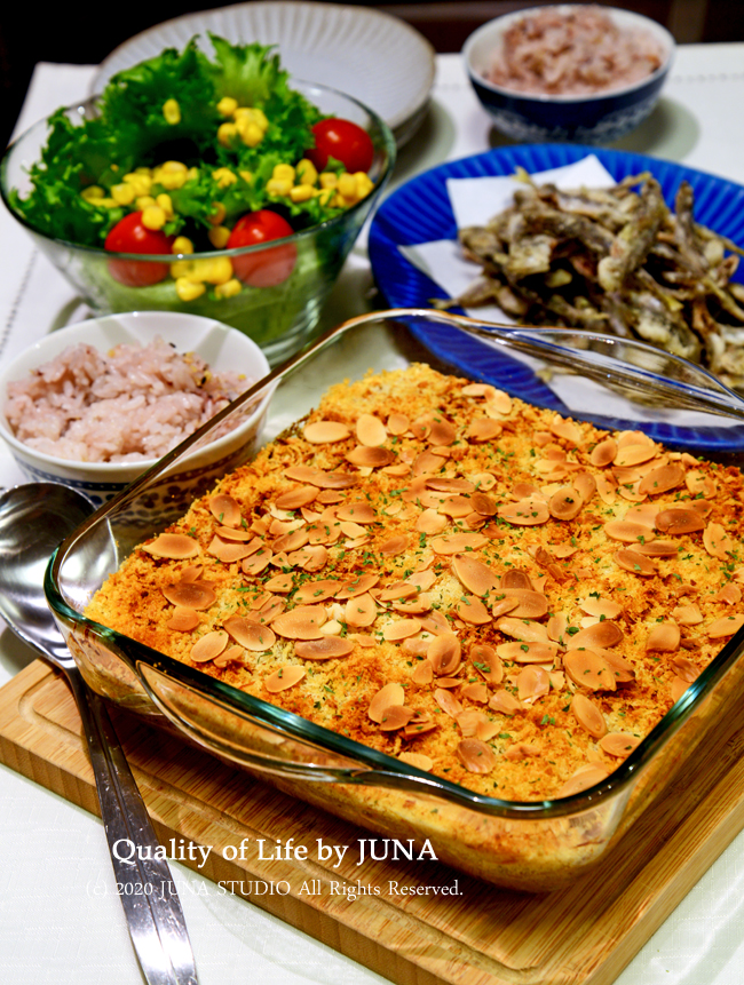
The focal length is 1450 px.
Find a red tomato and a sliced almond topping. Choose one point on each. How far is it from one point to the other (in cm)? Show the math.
Red tomato: pixel (262, 259), depth ≈ 65.8 cm
Sliced almond topping: pixel (324, 648), depth ≈ 51.6 cm
Gap in the image plane ≈ 16.5 cm
Depth gap = 65.8 − 51.6 = 14.2 cm
Distance = √(gap in the image plane² + depth gap²) = √(16.5² + 14.2²) = 21.8 cm
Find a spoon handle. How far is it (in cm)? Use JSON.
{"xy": [135, 851], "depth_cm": 50.3}
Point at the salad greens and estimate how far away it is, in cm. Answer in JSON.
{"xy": [182, 137], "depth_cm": 72.1}
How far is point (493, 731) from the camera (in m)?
0.491
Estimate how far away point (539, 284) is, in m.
0.713
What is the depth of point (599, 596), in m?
0.532
